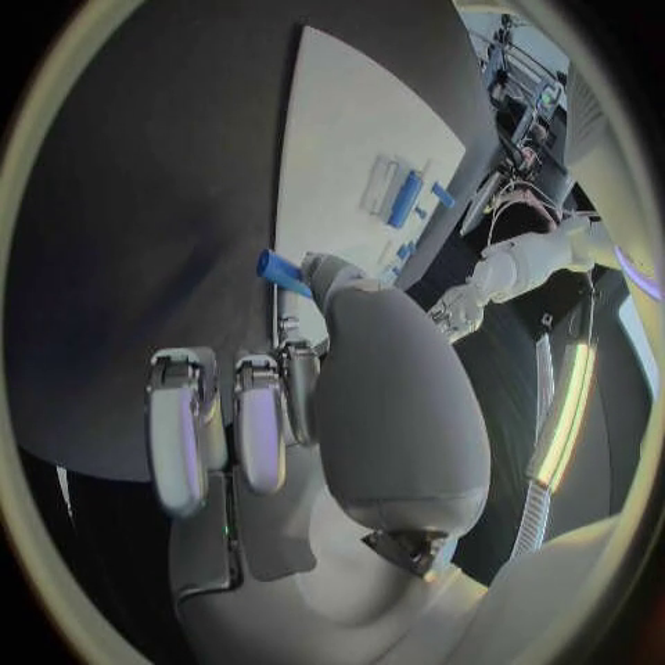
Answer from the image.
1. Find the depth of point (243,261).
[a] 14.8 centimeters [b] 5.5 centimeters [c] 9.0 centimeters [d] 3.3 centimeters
[a]
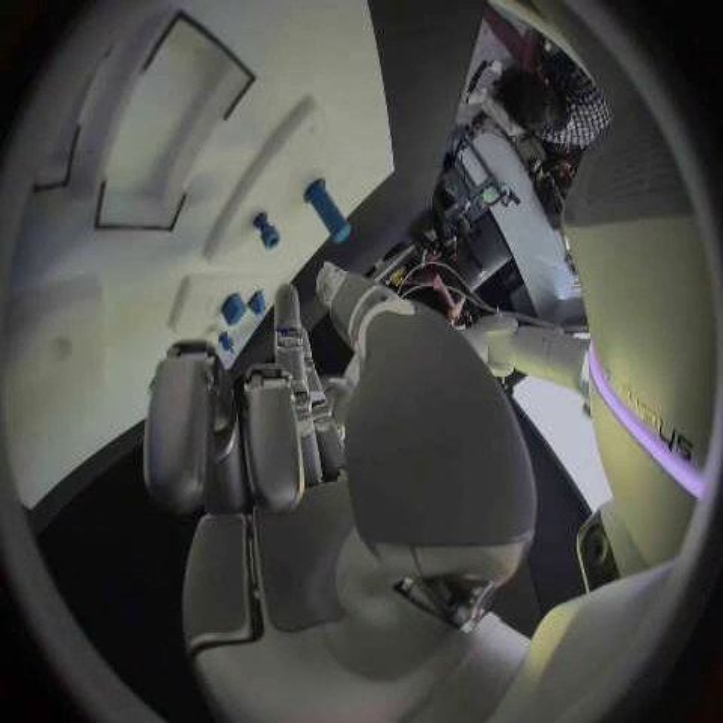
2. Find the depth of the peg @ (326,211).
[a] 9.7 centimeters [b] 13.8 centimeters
[b]
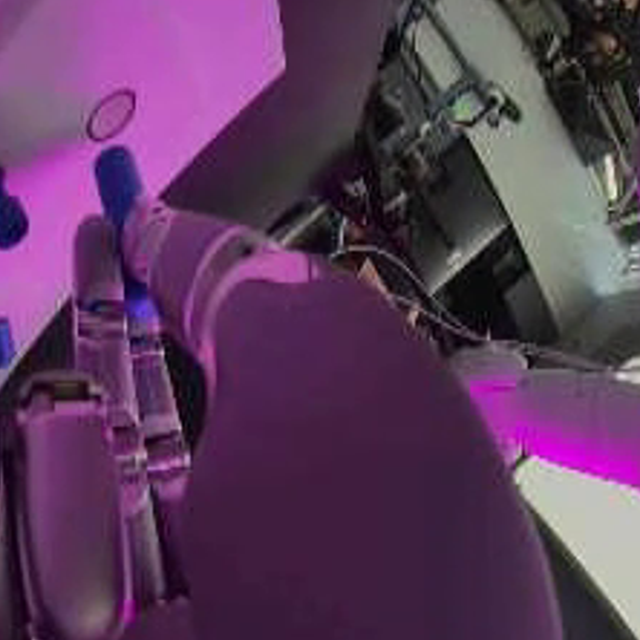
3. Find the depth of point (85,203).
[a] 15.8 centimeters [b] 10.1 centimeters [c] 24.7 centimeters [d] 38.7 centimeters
[a]
